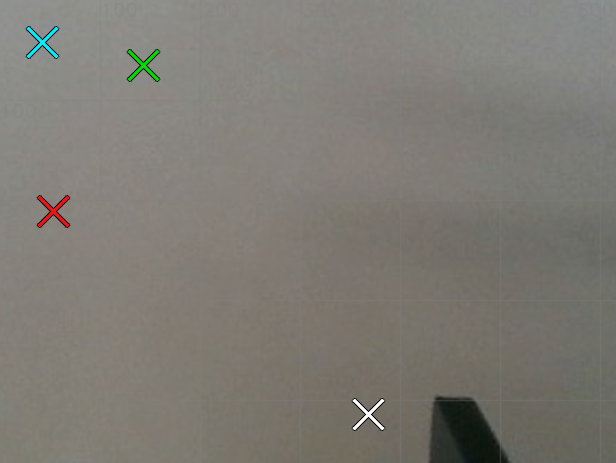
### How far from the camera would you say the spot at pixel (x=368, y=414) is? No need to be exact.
around 70 cm

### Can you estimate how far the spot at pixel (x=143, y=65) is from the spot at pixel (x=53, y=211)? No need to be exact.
around 13 cm

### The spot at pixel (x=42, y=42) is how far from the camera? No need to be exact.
around 59 cm

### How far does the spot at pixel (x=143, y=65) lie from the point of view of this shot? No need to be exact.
around 60 cm

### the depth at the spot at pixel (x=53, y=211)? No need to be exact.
around 63 cm

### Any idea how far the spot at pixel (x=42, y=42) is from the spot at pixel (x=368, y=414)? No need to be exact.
around 39 cm

